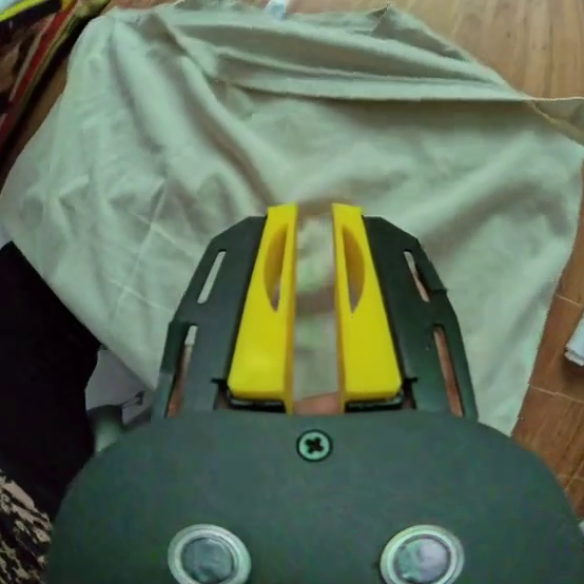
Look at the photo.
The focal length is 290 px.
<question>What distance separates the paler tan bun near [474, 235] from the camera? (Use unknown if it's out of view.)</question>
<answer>unknown</answer>
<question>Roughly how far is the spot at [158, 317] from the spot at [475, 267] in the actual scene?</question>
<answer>about 10.2 inches</answer>
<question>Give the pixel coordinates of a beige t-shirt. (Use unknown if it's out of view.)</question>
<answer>[319, 131]</answer>
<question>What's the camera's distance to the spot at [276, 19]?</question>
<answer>about 8.2 inches</answer>
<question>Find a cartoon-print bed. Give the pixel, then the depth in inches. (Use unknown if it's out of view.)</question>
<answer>unknown</answer>
